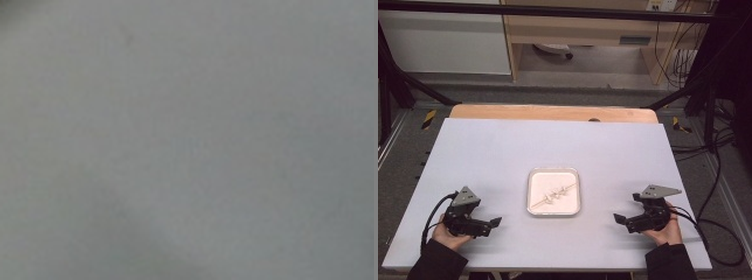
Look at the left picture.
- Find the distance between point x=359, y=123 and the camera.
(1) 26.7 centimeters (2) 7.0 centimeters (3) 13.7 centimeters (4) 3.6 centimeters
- (3)
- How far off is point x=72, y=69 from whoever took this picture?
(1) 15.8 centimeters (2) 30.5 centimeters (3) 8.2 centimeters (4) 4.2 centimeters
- (1)
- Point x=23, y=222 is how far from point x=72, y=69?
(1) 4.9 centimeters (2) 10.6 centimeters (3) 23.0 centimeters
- (1)
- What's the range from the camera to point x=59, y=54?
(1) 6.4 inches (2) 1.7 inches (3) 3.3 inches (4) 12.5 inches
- (1)
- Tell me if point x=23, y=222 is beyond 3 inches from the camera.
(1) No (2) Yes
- (2)
